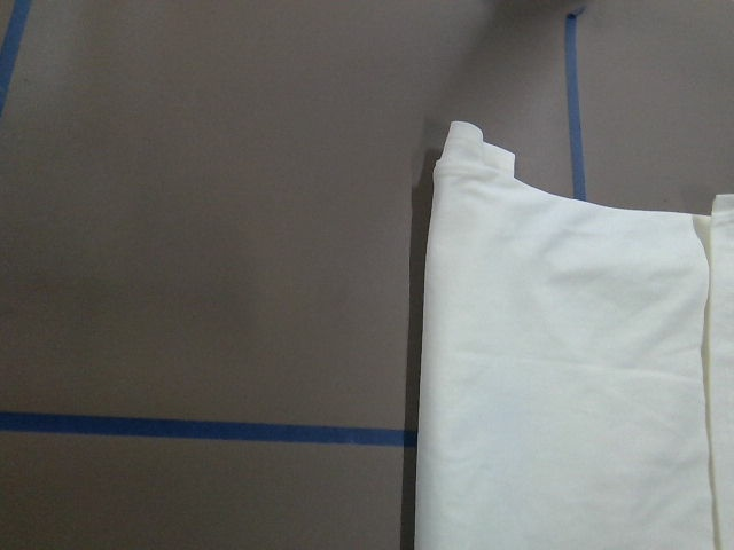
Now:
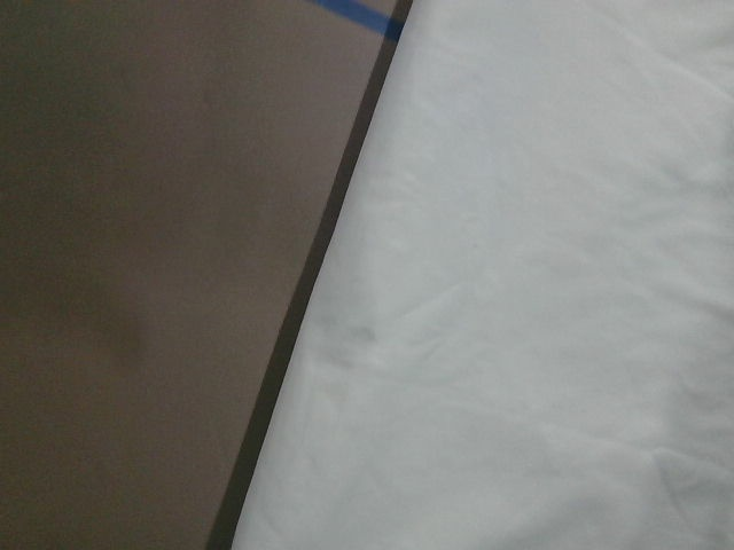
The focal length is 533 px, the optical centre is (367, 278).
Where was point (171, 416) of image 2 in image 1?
out of view
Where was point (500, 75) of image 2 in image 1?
[502, 447]
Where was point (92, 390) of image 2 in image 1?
out of view
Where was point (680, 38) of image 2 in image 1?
[629, 349]
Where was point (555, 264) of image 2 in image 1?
out of view
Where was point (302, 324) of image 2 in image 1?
out of view
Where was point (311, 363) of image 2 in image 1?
out of view
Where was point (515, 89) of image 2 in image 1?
[517, 453]
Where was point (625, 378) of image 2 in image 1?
out of view
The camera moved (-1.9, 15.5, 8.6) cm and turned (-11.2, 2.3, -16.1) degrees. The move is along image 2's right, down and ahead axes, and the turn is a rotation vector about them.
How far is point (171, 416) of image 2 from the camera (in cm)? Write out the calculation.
In image 1: out of view, so can't triangulate
Depth by eye ≈ 22.5 cm
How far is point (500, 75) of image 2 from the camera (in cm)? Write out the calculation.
In image 1: (502, 447)
Lens distortion: small
Without the rotation = (502, 447) rotated by (11.2, -2.3, 16.1) degrees = (439, 364)
Parallax in y = 364 - 75 = 289 px
Pixels from centre = 364 - 278 = 86 px
Depth = (focal length · move down - pixels from centre · move ahead) / parallax = (533 · 15.5 - 86 · 8.6) / 289 = (8261.5 - 739.6) / 289 = 7521.9 / 289 = 26.0 cm
